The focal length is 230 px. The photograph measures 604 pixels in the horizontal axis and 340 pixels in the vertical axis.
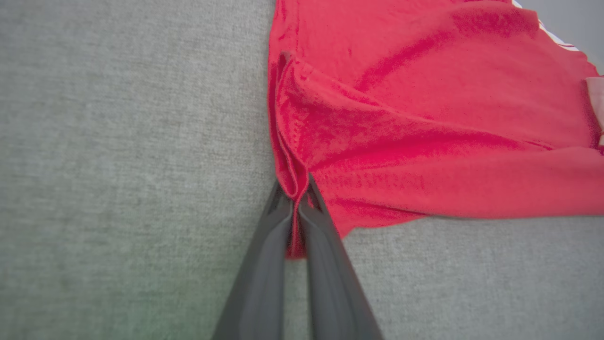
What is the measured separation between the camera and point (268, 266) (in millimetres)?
63

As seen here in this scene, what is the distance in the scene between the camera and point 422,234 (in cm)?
11.2

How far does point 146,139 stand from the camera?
0.301 feet

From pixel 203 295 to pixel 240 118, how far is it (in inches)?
2.85

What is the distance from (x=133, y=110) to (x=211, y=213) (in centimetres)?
5.4

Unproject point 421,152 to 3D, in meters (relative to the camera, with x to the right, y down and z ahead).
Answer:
(0.066, -0.006, 0.125)

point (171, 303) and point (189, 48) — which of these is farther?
point (189, 48)

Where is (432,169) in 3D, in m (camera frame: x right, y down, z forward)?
(0.070, 0.003, 0.121)

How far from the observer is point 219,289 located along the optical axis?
84 mm

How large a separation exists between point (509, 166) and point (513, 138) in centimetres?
2.6

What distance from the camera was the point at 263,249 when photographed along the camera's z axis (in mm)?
66

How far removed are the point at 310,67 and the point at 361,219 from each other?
80mm

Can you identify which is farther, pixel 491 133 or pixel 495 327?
pixel 491 133

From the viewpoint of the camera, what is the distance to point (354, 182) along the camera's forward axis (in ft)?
0.351

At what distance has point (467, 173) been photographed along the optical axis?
12.7cm

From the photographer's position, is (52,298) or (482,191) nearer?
(52,298)

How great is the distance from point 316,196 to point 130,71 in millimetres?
97

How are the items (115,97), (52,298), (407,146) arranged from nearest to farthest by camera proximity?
(52,298) → (115,97) → (407,146)

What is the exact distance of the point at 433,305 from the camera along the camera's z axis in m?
0.104

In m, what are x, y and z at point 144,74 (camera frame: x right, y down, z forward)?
(-0.069, -0.040, 0.100)

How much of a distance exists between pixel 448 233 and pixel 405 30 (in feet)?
0.420

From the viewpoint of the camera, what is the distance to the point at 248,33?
122 mm

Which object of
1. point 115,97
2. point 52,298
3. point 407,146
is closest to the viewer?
point 52,298
